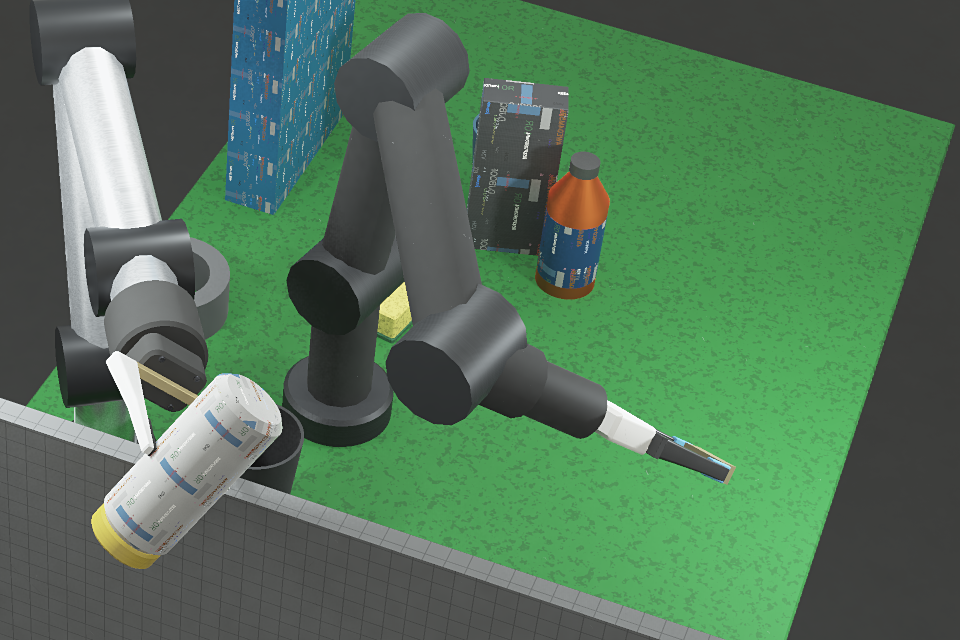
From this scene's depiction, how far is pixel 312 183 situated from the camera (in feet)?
8.074

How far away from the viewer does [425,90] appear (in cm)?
188.2

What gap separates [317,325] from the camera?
2.079 metres

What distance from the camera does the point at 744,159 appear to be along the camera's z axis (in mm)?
2580

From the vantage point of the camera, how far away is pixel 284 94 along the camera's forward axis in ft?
7.609

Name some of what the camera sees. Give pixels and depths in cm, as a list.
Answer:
- bottle (573, 230): 230.2 cm

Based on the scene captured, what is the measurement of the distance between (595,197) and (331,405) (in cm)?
35.5

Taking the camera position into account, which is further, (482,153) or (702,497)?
(482,153)

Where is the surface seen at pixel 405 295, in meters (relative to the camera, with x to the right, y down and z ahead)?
(-0.074, -0.024, 2.285)

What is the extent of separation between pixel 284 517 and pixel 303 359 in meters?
0.521

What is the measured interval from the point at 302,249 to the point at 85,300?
43.9cm

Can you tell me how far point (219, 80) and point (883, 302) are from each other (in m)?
1.760

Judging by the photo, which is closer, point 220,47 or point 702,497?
point 702,497

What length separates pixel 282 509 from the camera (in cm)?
168.9

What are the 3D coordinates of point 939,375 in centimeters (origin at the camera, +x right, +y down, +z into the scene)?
(70.8, 8.5, 352.2)

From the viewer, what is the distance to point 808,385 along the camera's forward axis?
2.302m

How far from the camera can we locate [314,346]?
6.967ft
